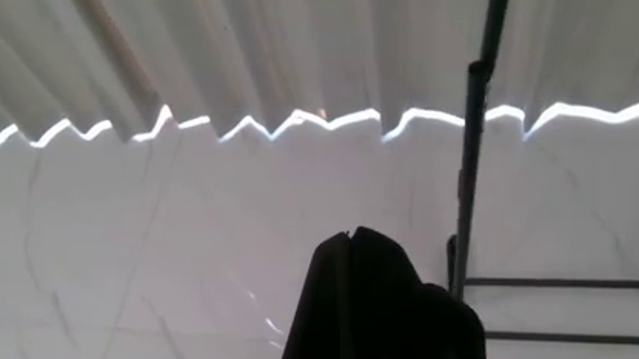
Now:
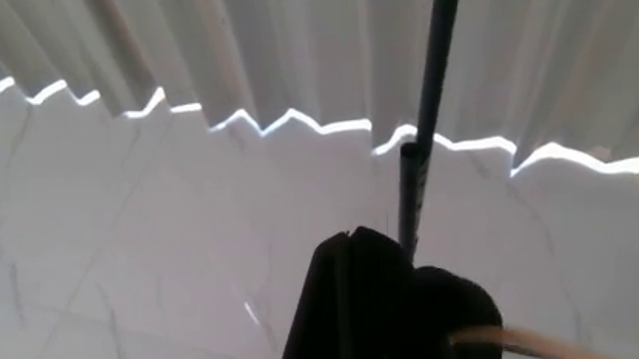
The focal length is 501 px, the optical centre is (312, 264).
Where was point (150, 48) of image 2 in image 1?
[155, 65]
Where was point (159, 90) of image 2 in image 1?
[165, 108]
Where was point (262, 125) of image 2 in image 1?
[270, 129]
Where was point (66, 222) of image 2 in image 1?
[98, 247]
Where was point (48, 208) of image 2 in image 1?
[76, 237]
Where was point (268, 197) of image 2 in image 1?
[292, 189]
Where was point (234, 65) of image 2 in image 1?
[240, 67]
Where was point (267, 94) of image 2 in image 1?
[272, 97]
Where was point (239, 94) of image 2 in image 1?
[245, 101]
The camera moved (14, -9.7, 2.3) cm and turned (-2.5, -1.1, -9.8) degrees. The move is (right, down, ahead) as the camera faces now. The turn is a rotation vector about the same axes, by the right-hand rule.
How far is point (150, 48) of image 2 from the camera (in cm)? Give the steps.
Match in image 1: (155, 65)
Lens distortion: small
Without the rotation = (155, 65) rotated by (2.5, 1.1, 9.8) degrees = (201, 17)
Shift in x = 201 - 150 = 51 px
Pixels from centre = 201 - 312 = -111 px
Depth = (focal length × move right - pixels from centre × move ahead) / shift = (501 × 14 - (-111) × 2.3) / 51 = (7014 - (-255.3)) / 51 = 7269.3 / 51 = 142.5 cm
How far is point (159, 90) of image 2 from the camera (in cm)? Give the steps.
Match in image 1: (165, 108)
Lens distortion: small
Without the rotation = (165, 108) rotated by (2.5, 1.1, 9.8) degrees = (204, 62)
Shift in x = 204 - 159 = 45 px
Pixels from centre = 204 - 312 = -108 px
Depth = (focal length × move right - pixels from centre × move ahead) / shift = (501 × 14 - (-108) × 2.3) / 45 = (7014 - (-248.4)) / 45 = 7262.4 / 45 = 161.4 cm
